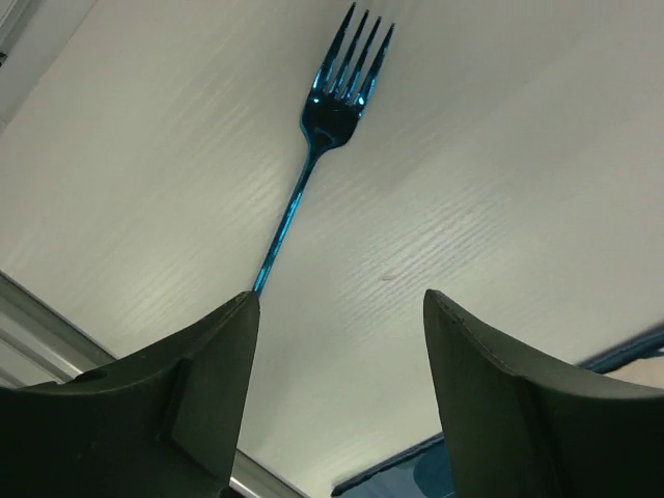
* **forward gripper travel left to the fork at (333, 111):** 7 centimeters
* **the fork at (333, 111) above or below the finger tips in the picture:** above
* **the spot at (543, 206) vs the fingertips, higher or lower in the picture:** higher
